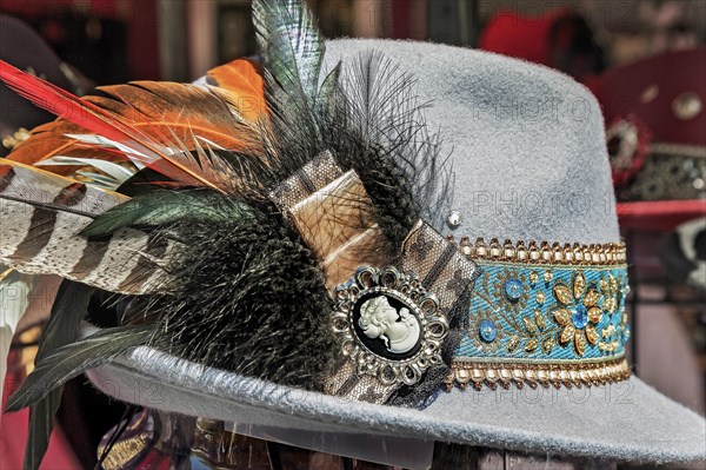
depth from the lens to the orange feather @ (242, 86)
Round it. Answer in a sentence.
The distance between the lens and the orange feather @ (242, 86) is 76 centimeters.

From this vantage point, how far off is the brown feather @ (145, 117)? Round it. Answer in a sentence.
Measured from the camera, the brown feather @ (145, 117) is 74 centimeters away.

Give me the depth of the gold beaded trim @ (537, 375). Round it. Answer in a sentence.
From where the picture was taken, the gold beaded trim @ (537, 375) is about 75 centimeters away.

